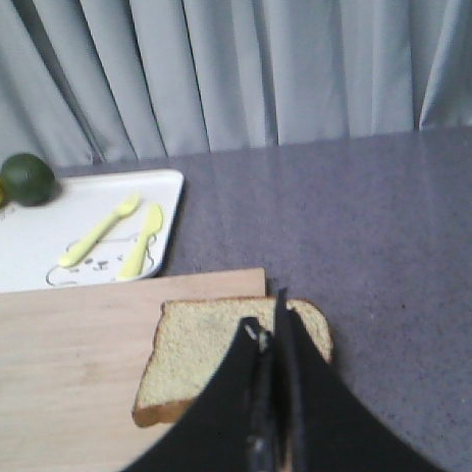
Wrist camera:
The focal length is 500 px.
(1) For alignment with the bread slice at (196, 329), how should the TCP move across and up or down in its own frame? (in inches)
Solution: 2.3 inches to the left; 6.3 inches down.
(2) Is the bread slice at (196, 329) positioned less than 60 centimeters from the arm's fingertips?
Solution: Yes.
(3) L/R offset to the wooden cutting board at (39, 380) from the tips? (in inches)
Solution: 7.2 inches to the left.
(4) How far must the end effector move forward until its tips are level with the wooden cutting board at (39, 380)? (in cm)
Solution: Around 23.2 centimeters.
